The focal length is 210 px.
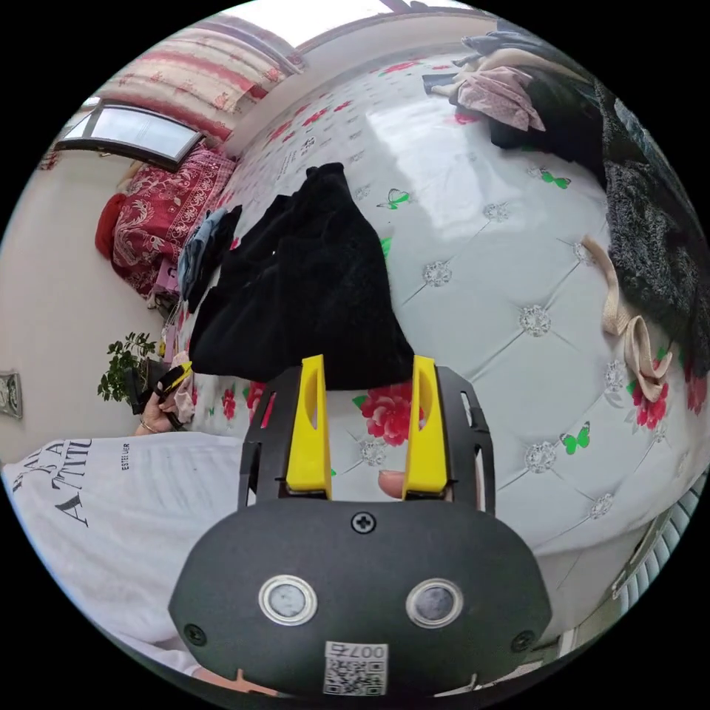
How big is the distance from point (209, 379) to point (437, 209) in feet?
2.46

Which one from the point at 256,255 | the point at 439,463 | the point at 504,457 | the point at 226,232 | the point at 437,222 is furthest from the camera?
the point at 226,232

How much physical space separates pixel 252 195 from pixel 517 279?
991mm

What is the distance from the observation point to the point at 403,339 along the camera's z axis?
24.1cm

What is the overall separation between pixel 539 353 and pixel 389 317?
0.573 ft

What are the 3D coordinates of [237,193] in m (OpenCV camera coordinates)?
(-0.651, -0.925, 0.790)

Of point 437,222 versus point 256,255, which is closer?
point 437,222

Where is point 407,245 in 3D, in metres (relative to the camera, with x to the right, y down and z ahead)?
(0.070, -0.164, 0.256)

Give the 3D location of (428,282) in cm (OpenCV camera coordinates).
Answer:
(8.9, -9.9, 23.7)

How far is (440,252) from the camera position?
9.07 inches

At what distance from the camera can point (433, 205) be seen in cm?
23.9

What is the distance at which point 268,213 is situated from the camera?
1.469ft

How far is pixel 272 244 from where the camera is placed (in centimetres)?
40.8

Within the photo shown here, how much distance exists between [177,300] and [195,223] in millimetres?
539

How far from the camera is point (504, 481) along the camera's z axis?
16.8 centimetres

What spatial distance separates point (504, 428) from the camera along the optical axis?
17.9 cm

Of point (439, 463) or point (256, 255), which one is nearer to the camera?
point (439, 463)

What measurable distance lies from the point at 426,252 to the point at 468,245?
0.06 m

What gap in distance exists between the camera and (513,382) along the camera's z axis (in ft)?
0.59

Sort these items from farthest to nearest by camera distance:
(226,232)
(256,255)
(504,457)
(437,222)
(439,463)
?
(226,232) → (256,255) → (437,222) → (504,457) → (439,463)

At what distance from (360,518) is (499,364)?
0.694ft

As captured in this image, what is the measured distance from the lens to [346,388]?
26.4 centimetres

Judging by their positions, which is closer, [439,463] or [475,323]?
[439,463]
